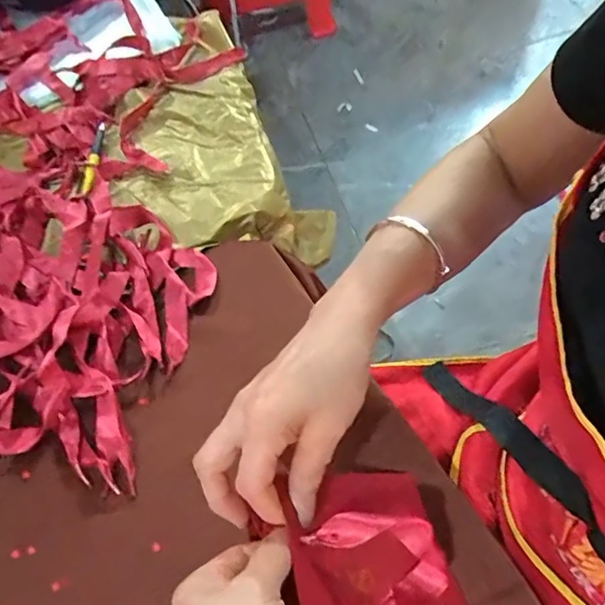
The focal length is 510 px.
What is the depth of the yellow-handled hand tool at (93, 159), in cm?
54.5
